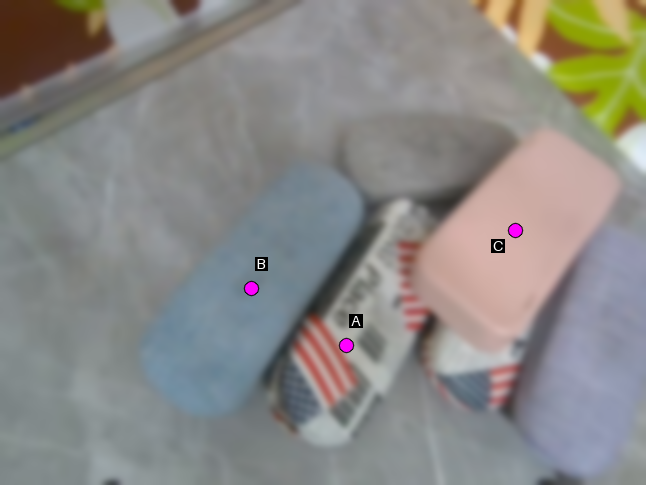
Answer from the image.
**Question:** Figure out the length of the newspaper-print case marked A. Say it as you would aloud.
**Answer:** six inches

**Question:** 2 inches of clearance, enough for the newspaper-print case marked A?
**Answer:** nope

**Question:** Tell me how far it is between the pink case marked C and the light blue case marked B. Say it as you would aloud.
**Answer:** six inches

